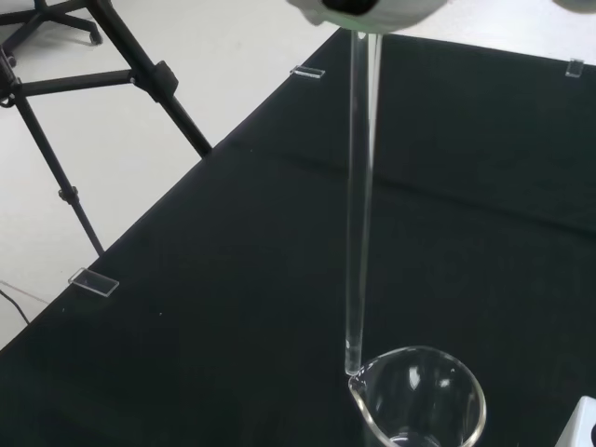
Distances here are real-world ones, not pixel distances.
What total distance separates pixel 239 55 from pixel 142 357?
79.06 inches

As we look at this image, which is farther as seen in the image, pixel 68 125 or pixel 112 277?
pixel 68 125

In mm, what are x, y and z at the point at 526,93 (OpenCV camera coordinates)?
(280, -163, 712)

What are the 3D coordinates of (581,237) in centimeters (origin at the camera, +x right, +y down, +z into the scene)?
(25.7, 1.2, 52.6)

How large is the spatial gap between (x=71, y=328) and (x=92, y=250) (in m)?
1.16

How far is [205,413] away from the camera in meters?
0.42

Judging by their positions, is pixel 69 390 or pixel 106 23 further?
pixel 106 23

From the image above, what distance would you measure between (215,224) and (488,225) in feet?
0.87

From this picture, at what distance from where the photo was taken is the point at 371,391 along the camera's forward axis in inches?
13.14

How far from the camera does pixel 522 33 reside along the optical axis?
222.3 centimetres

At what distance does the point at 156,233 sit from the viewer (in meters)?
0.57

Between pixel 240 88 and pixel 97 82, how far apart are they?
4.950 feet

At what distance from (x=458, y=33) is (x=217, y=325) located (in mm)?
2094

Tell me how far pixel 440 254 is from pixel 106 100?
1871 mm

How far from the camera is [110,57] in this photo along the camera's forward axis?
2375 millimetres

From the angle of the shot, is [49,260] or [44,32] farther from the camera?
[44,32]

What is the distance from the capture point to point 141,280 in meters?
0.52

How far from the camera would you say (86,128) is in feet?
6.51

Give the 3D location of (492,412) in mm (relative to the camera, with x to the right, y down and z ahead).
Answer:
(136, 133, 407)

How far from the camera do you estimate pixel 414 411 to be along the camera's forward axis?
1.173 ft

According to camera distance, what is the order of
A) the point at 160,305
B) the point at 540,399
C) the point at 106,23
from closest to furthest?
the point at 540,399 < the point at 160,305 < the point at 106,23

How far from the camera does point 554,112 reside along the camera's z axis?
677 mm

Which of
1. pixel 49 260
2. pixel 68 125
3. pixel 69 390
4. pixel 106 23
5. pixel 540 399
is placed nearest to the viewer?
pixel 540 399
